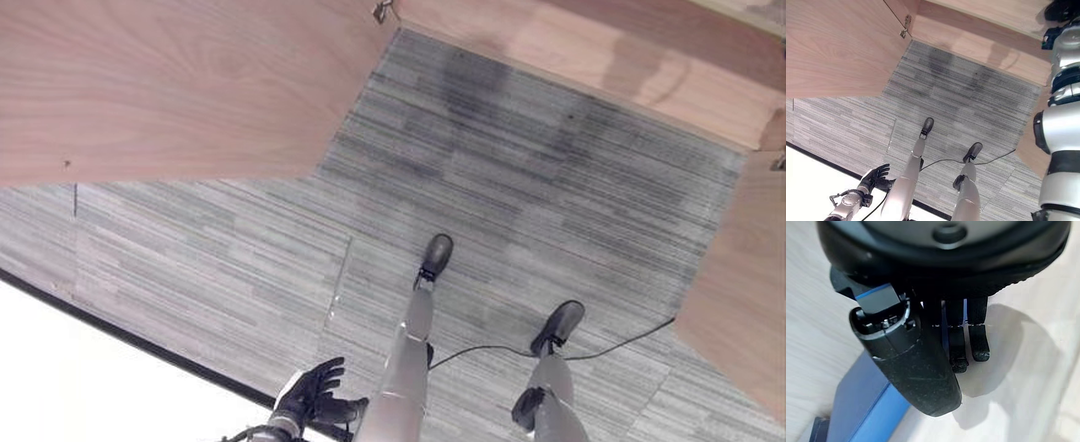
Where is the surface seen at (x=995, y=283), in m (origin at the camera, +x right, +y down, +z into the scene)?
(0.028, -0.022, 0.067)

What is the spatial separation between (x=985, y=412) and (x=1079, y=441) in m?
0.051

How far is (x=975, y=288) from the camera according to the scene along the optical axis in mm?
73

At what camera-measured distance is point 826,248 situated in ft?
0.161

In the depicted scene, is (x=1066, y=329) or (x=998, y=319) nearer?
(x=1066, y=329)

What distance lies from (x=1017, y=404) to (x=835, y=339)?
1.263 feet

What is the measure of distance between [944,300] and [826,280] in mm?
324

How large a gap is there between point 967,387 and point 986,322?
0.222 ft

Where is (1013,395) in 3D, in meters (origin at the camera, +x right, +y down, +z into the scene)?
(0.055, 0.044, 0.099)

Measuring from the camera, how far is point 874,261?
4.8cm

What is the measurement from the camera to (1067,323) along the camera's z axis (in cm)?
10.3

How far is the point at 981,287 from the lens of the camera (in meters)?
0.072

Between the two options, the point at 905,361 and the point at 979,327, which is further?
the point at 979,327

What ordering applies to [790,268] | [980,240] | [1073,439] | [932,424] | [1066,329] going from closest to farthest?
[980,240], [1073,439], [1066,329], [932,424], [790,268]

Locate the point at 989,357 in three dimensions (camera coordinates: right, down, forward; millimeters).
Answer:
(48, 22, 124)

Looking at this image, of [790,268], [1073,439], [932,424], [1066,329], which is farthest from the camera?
[790,268]

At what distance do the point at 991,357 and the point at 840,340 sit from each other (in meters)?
0.356

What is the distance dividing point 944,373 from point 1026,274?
5.6 cm

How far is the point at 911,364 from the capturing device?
0.063m

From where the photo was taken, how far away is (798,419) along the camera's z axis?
13.49 inches

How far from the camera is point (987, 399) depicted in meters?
0.109

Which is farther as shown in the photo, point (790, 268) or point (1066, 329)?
point (790, 268)

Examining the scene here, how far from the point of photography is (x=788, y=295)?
0.961 ft
